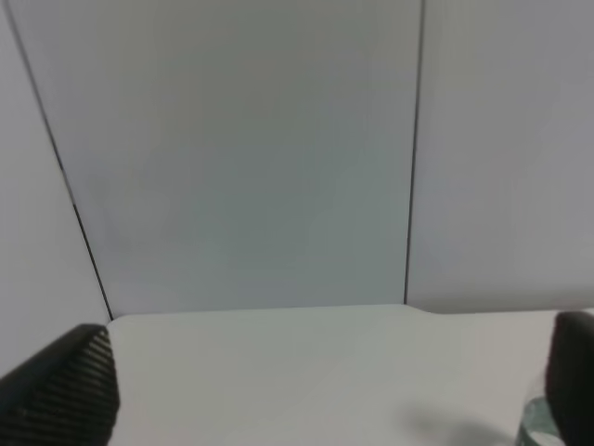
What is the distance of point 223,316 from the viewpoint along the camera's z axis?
0.733m

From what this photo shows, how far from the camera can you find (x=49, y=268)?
0.607 meters

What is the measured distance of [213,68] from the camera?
581mm

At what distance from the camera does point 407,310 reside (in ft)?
2.363

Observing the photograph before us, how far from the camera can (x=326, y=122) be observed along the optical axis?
24.15 inches

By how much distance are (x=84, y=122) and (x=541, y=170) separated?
1.663ft

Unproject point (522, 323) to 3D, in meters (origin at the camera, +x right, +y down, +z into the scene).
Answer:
(0.273, 0.125, 0.687)

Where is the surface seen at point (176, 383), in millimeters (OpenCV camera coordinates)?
(-132, 181, 631)

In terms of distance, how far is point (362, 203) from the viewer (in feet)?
2.177

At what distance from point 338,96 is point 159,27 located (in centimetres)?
19.2

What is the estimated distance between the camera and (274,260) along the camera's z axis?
703 mm

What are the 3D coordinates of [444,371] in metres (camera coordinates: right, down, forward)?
(0.163, 0.166, 0.624)

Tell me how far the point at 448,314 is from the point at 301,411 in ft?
0.842

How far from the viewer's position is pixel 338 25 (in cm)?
55.8

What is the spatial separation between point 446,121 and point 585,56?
146 mm

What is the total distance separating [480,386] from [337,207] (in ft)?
0.816

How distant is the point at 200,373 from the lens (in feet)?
2.111

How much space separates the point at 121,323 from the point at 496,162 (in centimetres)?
50.0
